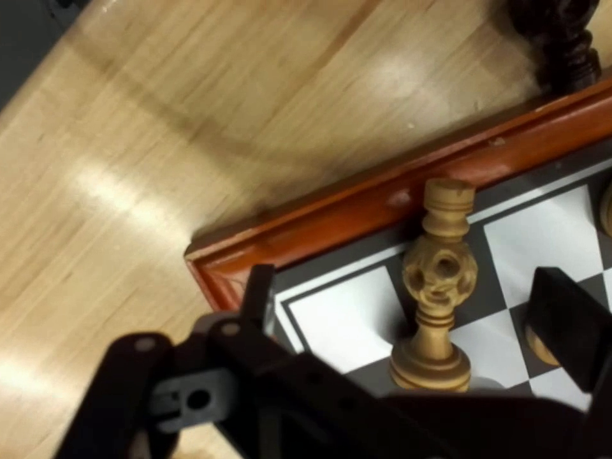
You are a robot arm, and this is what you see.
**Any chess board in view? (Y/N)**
Y

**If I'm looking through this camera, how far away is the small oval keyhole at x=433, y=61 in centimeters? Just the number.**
no small oval keyhole in view

